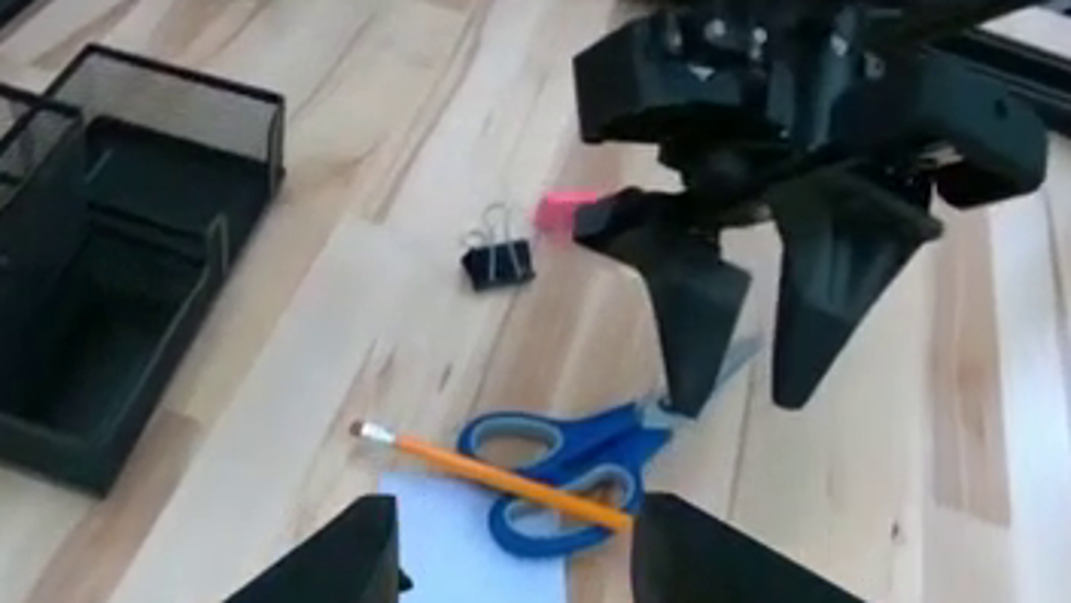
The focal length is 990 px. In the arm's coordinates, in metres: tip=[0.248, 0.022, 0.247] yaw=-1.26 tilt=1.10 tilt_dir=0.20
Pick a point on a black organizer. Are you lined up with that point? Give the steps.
Black organizer: at (10, 376)
Spot straight below the gripper: below the picture
Error right in the picture ≈ -0.136 m
Error up in the picture ≈ 0.202 m
Picture right, in the arm's axes = (cos(yaw), sin(yaw)) = (cos(-1.26), sin(-1.26)) = (0.306, -0.952)
Picture up, in the arm's axes = (-sin(yaw), cos(yaw)) = (0.952, 0.306)
Move = error right × picture right + error up × picture up = -0.136 × (0.306, -0.952) + 0.202 × (0.952, 0.306) = (0.151, 0.191) m
New position = tip + move = (0.248, 0.022) + (0.151, 0.191) = (0.399, 0.213) m
Distance to move = √(0.151² + 0.191²) = 0.243 m
Lined up (within 0.02 m)? 0.243 ≥ 0.02, so no
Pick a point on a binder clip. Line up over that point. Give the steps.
Binder clip: at (497, 260)
Spot straight below the gripper: below the picture
Error right in the picture ≈ 0.068 m
Error up in the picture ≈ 0.316 m
Picture right, in the arm's axes = (cos(yaw), sin(yaw)) = (cos(-1.26), sin(-1.26)) = (0.306, -0.952)
Picture up, in the arm's axes = (-sin(yaw), cos(yaw)) = (0.952, 0.306)
Move = error right × picture right + error up × picture up = 0.068 × (0.306, -0.952) + 0.316 × (0.952, 0.306) = (0.322, 0.032) m
New position = tip + move = (0.248, 0.022) + (0.322, 0.032) = (0.570, 0.054) m
Distance to move = √(0.322² + 0.032²) = 0.324 m
Lined up to begin with (within 0.02 m)? 0.324 ≥ 0.02, so no
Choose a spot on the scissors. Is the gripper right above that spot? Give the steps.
Scissors: at (597, 449)
Spot straight below the gripper: below the picture
Error right in the picture ≈ 0.111 m
Error up in the picture ≈ 0.207 m
Picture right, in the arm's axes = (cos(yaw), sin(yaw)) = (cos(-1.26), sin(-1.26)) = (0.306, -0.952)
Picture up, in the arm's axes = (-sin(yaw), cos(yaw)) = (0.952, 0.306)
Move = error right × picture right + error up × picture up = 0.111 × (0.306, -0.952) + 0.207 × (0.952, 0.306) = (0.231, -0.042) m
New position = tip + move = (0.248, 0.022) + (0.231, -0.042) = (0.479, -0.020) m
Distance to move = √(0.231² + (-0.042)²) = 0.235 m
Lined up (within 0.02 m)? 0.235 ≥ 0.02, so no
